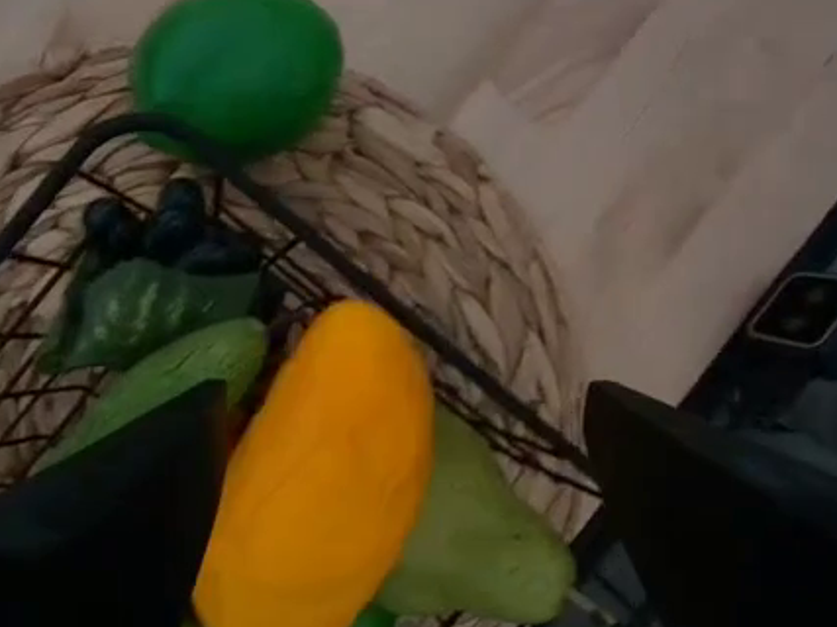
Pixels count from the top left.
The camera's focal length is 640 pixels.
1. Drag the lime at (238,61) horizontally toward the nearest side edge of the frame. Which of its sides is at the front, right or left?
left
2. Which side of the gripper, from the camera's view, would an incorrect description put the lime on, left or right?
right
